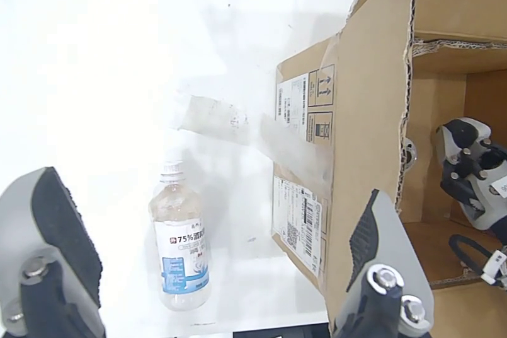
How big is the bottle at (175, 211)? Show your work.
True size ≈ 18.5 cm
Edge pixels: (169, 159), (188, 310)
Size in pixels = √((188 − 169)² + (310 − 159)²) = 152 px
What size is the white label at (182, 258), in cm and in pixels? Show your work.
True size ≈ 8.8 cm
Edge pixels: (178, 221), (187, 292)
Size in pixels = √((187 − 178)² + (292 − 221)²) = 72 px
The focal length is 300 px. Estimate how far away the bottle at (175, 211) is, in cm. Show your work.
Distance = focal length × true size / size in pixels = 300 × 18.5 / 152 = 36.5 cm
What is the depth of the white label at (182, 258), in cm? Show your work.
Distance = focal length × true size / size in pixels = 300 × 8.8 / 72 = 36.7 cm
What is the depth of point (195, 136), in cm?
39.0
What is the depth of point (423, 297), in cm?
8.4
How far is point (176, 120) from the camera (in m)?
0.382
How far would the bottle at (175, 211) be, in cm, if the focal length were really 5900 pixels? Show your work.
Distance = focal length × true size / size in pixels = 5900 × 18.5 / 152 = 718.1 cm
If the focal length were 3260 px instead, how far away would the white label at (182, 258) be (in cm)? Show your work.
Distance = focal length × true size / size in pixels = 3260 × 8.8 / 72 = 398.4 cm
